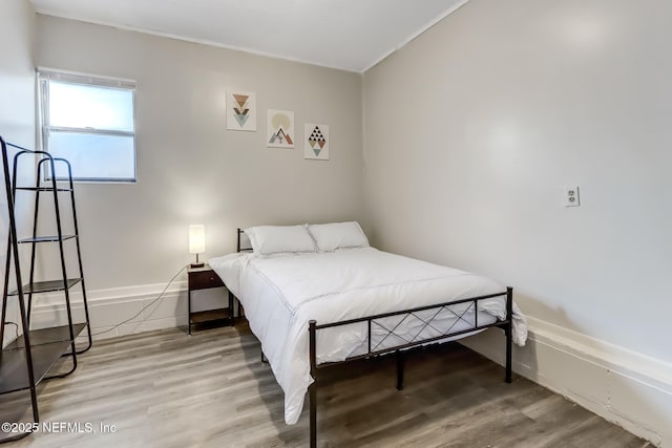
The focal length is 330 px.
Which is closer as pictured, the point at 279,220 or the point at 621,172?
the point at 621,172

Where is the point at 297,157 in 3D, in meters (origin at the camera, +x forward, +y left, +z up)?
(3.66, 0.42, 0.73)

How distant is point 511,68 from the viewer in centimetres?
226

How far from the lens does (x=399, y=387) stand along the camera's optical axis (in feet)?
6.77

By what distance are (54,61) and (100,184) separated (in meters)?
1.04

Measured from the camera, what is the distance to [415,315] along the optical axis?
71.7 inches

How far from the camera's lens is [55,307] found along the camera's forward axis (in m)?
2.70

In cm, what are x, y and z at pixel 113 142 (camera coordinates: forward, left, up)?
(298, 200, 74)

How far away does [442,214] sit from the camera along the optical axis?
2.89 m

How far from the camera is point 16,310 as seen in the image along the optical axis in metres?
2.35

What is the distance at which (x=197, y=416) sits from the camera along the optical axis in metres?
1.80

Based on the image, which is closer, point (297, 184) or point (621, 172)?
point (621, 172)

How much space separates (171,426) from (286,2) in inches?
115

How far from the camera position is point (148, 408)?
188 centimetres

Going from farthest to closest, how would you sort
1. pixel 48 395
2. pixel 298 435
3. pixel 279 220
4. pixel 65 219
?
pixel 279 220 → pixel 65 219 → pixel 48 395 → pixel 298 435

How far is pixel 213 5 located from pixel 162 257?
86.6 inches

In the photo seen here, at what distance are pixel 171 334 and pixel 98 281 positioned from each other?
0.78 metres

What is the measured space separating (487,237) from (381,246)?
1452 millimetres

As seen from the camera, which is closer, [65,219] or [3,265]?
[3,265]

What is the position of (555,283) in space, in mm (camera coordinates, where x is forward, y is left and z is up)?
(2055, -1365, -371)

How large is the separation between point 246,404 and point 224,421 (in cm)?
17

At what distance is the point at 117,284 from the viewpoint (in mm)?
2959

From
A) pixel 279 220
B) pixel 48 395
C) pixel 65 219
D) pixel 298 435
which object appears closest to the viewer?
pixel 298 435
